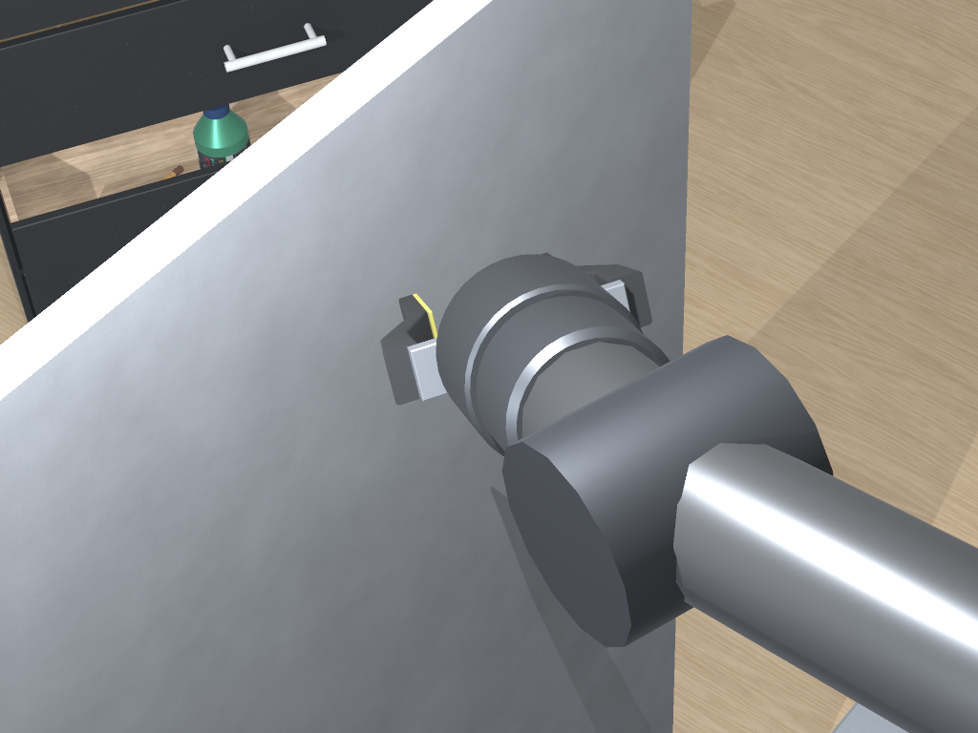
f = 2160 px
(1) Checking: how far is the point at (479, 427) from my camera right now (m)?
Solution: 0.801
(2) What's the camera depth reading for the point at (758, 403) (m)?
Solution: 0.676
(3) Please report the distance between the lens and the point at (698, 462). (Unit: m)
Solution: 0.664
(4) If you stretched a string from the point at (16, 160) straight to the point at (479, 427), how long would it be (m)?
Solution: 1.604
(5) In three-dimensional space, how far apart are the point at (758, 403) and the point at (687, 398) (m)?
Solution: 0.022
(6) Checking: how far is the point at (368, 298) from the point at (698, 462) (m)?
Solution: 0.298
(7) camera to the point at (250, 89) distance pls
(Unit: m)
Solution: 2.351
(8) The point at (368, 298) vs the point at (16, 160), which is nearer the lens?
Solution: point at (368, 298)
